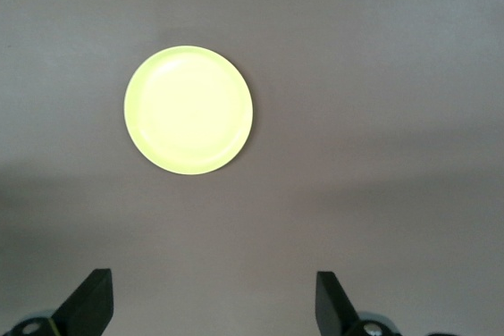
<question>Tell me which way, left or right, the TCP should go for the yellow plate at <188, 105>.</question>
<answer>left</answer>
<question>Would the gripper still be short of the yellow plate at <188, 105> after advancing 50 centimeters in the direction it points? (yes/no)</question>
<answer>no</answer>
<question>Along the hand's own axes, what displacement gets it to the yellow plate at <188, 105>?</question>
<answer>6.3 centimeters to the left, 9.0 centimeters up, 35.8 centimeters forward</answer>
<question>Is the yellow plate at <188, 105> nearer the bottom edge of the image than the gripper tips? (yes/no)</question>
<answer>no</answer>
